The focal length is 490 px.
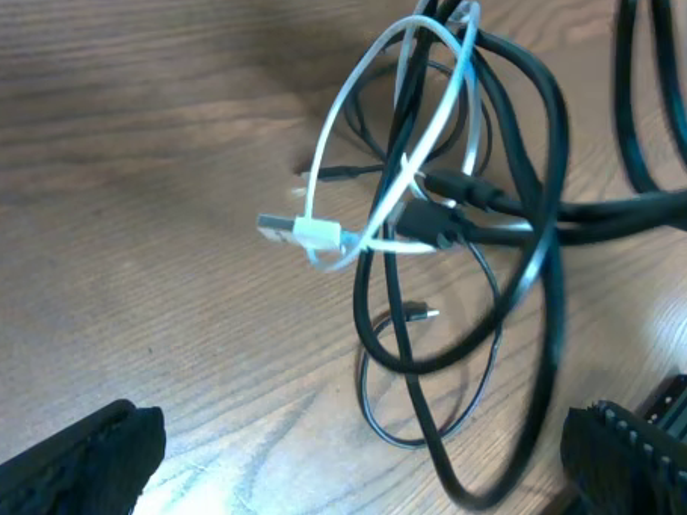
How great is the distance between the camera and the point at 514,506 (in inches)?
15.36

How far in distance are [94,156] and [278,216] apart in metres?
0.120

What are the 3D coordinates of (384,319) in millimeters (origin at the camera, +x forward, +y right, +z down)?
(370, 31, 47)

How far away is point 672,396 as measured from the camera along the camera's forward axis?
487 mm

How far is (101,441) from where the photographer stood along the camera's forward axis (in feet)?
0.252

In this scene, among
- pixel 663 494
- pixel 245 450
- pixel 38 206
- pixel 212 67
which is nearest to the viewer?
pixel 663 494

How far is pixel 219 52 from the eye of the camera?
14.02 inches

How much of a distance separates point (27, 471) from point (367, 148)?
1.167ft

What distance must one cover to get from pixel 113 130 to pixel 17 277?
0.104 m

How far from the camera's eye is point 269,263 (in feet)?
1.119

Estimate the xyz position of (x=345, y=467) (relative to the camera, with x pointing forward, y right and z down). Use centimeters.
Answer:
(33.5, 0.1, 14.3)

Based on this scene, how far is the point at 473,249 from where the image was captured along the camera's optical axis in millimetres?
421

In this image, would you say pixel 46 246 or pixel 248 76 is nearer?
pixel 46 246

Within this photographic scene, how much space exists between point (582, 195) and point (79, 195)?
1.519 feet

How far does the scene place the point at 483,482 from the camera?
1.253 feet

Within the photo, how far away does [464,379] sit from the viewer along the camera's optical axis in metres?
0.394

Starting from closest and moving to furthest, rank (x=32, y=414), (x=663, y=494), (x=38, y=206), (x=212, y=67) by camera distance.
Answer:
(x=663, y=494), (x=32, y=414), (x=38, y=206), (x=212, y=67)

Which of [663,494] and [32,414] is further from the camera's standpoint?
[32,414]

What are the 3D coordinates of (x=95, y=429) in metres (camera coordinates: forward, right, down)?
(0.078, -0.038, 0.027)

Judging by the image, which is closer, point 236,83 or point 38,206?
point 38,206

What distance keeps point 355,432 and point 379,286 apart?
10.8 cm

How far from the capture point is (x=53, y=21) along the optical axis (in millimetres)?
310

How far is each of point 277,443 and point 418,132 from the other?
0.902 ft
